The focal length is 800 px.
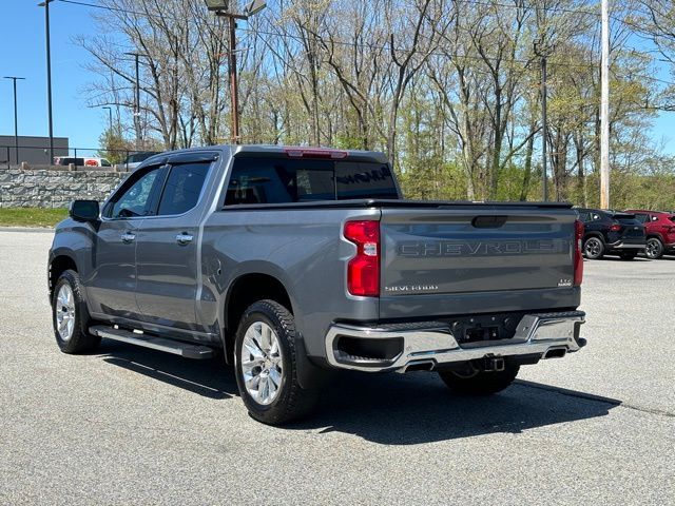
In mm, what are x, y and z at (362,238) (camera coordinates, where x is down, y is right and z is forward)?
(-88, 153, 4965)

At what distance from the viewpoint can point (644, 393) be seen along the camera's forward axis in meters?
6.78

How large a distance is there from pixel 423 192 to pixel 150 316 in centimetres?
3993

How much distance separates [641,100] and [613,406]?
3179 cm

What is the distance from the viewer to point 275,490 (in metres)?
4.38

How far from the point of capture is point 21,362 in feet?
26.0

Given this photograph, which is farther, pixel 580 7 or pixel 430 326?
pixel 580 7

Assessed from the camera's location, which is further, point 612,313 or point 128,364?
point 612,313

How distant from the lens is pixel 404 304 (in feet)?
16.6

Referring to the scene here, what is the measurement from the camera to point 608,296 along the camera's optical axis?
46.2 feet

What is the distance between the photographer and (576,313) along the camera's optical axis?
5.87 meters

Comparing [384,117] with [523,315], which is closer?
[523,315]

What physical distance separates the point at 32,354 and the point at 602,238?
67.7ft

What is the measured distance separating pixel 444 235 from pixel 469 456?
1409mm

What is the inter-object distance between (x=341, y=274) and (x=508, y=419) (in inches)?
75.4

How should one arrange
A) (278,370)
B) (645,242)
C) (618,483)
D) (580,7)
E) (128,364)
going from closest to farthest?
(618,483)
(278,370)
(128,364)
(645,242)
(580,7)

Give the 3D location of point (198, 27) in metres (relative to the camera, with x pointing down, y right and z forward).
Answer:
(-11.65, -7.17, 41.50)

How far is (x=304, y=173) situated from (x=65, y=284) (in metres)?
3.13

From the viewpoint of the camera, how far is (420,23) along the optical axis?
3475 cm

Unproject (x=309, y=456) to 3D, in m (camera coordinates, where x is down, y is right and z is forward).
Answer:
(1.27, -0.17, 4.99)

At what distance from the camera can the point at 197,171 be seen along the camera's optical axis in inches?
270

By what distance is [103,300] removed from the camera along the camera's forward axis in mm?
7730

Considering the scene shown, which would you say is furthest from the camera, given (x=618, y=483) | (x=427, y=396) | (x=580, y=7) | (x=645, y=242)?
(x=580, y=7)
